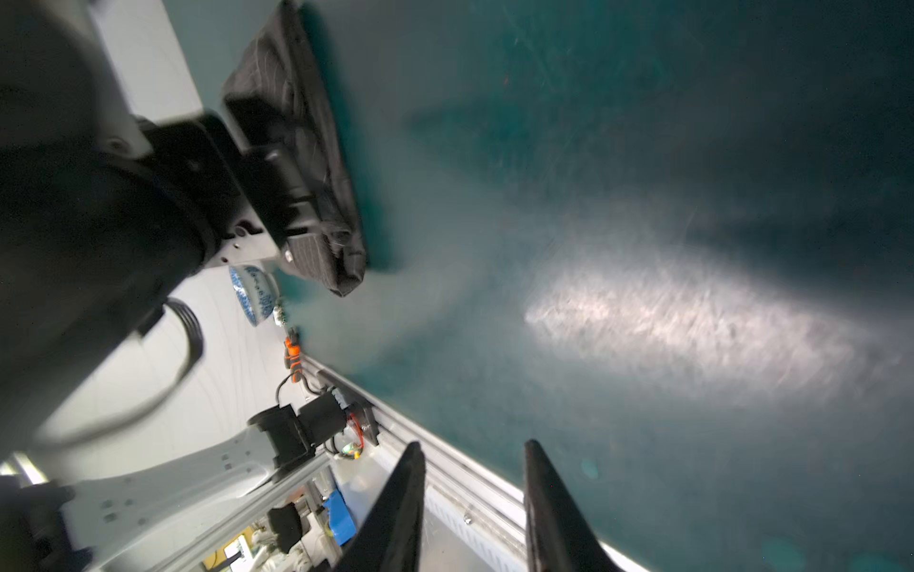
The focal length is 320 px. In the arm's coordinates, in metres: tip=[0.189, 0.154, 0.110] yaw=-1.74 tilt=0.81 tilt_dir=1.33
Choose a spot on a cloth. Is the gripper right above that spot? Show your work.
Cloth: at (277, 74)
Going straight down, the gripper lands at: (607, 325)
Error right in the image ≈ -0.287 m
Error up in the image ≈ 0.121 m
Image right, in the arm's axes = (cos(yaw), sin(yaw)) = (cos(-1.74), sin(-1.74)) = (-0.168, -0.986)
Image up, in the arm's axes = (-sin(yaw), cos(yaw)) = (0.986, -0.168)
Move = error right × image right + error up × image up = -0.287 × (-0.168, -0.986) + 0.121 × (0.986, -0.168) = (0.168, 0.263) m
Goal = tip + move = (0.189, 0.154) + (0.168, 0.263) = (0.357, 0.417) m
Distance to move = √(0.168² + 0.263²) = 0.312 m
Lined up (within 0.02 m)? 0.312 ≥ 0.02, so no
